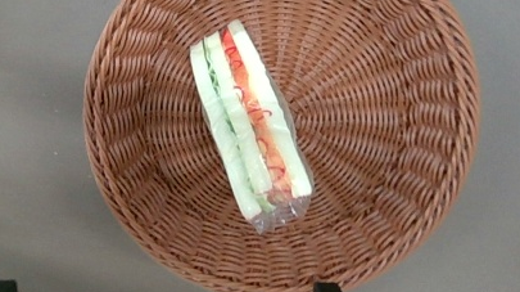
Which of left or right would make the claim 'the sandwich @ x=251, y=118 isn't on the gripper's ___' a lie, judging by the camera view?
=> right
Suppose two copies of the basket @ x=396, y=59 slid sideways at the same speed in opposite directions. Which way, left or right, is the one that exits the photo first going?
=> right
